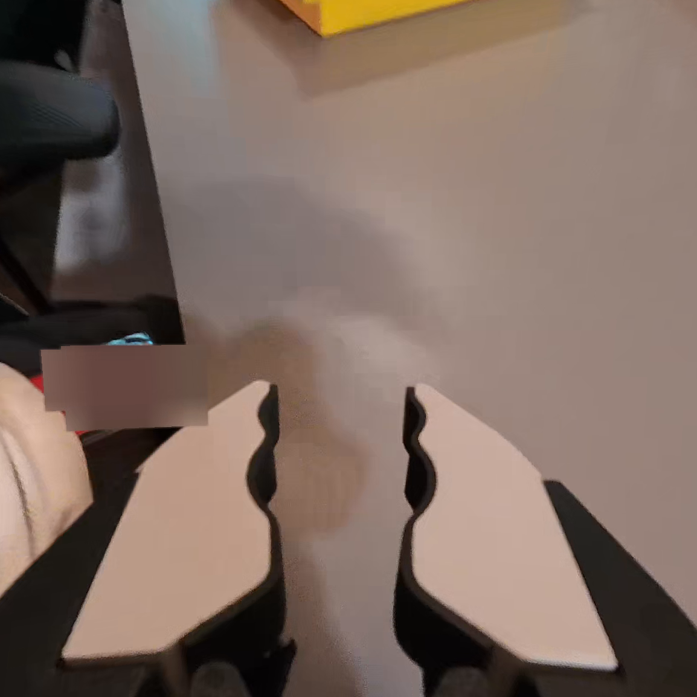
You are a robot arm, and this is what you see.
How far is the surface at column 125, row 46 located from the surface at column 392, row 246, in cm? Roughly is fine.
54
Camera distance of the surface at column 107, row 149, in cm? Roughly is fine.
30
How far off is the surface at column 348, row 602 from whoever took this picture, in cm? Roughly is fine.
16
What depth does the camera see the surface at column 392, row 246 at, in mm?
273
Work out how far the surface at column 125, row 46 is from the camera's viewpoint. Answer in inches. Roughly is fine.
25
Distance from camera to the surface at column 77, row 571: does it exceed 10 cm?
No.
